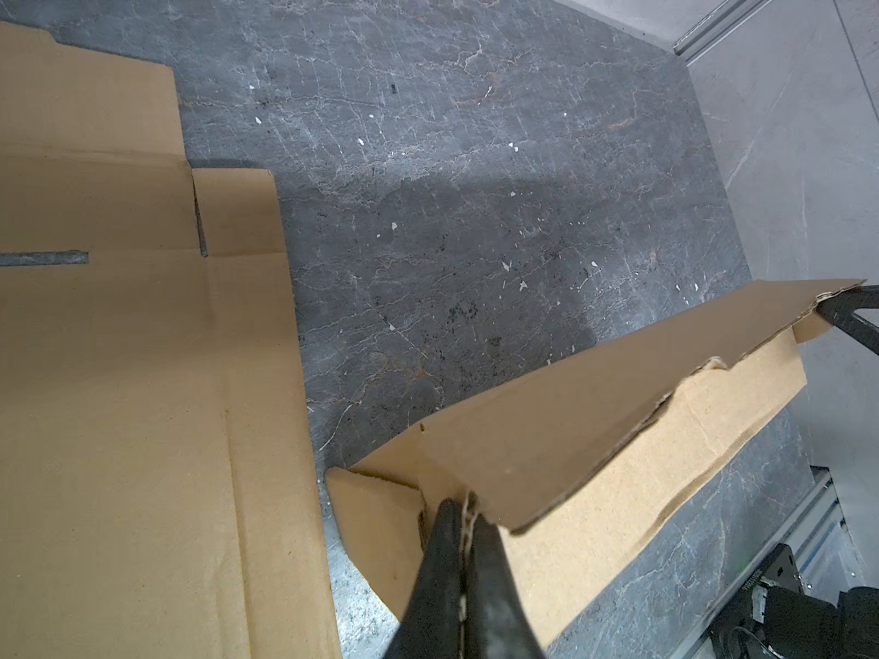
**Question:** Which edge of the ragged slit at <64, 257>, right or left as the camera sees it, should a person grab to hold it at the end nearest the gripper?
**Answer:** right

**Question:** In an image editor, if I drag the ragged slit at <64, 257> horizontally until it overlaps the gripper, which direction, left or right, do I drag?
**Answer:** right

